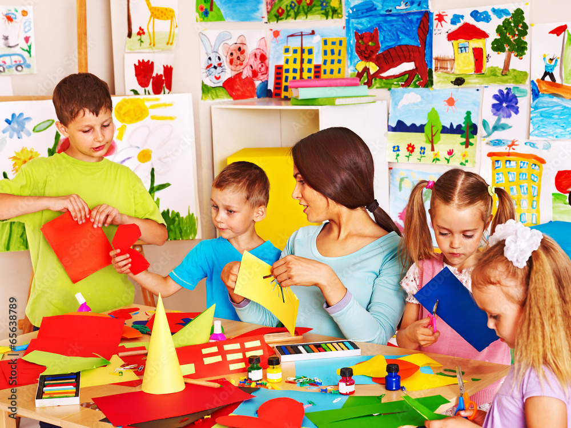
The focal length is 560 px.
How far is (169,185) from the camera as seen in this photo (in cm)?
274

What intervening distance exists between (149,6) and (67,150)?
109cm

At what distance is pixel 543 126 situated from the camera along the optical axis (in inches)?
88.0

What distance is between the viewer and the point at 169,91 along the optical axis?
2.85 metres

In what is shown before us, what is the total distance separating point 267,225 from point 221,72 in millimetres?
860

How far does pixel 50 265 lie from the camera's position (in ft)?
6.21

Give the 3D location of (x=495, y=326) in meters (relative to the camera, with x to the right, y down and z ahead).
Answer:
(0.38, 0.20, 1.01)

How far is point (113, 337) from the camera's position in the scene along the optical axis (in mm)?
1443

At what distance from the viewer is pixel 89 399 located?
116 centimetres

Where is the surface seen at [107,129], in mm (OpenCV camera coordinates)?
(-605, -286, 1891)

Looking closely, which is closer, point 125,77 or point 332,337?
point 332,337

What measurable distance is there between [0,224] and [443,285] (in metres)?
1.93

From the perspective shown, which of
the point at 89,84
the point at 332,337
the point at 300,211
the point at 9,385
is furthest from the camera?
the point at 300,211

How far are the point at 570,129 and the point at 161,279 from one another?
166cm

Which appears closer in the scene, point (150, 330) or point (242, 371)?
point (242, 371)

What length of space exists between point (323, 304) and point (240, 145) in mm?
1599

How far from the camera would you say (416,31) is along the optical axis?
2.52 m

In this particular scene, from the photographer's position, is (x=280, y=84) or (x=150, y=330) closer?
(x=150, y=330)

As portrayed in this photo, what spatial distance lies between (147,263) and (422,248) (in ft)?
2.64

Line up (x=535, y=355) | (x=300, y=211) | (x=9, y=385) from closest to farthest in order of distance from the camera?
(x=535, y=355) → (x=9, y=385) → (x=300, y=211)

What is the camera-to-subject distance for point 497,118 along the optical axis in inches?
92.5

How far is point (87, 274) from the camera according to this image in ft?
5.74

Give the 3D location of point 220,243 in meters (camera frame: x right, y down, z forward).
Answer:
(-0.21, 0.10, 1.84)
